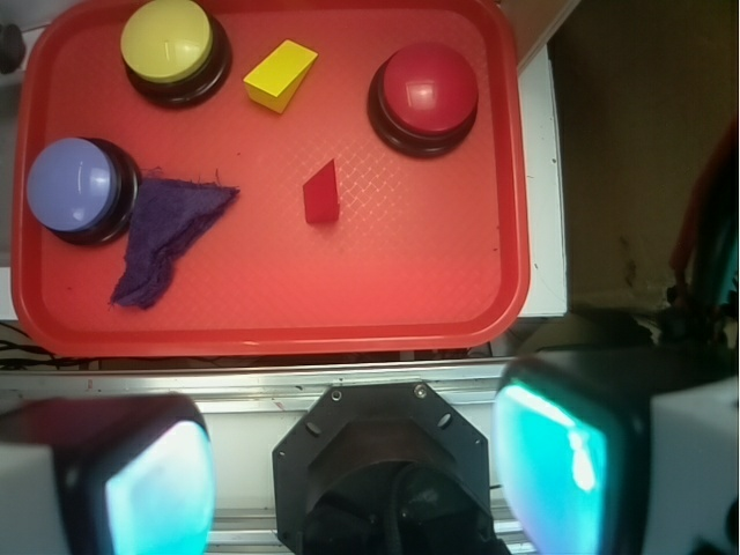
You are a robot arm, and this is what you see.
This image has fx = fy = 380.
Pick the bigger one in real life: the red block at (319,190) or the red button at (430,86).
(A) the red button
(B) the red block
Answer: (A) the red button
To land on the red button at (430,86), should the red block at (319,190) move up or down on screen?
(A) down
(B) up
Answer: (B) up
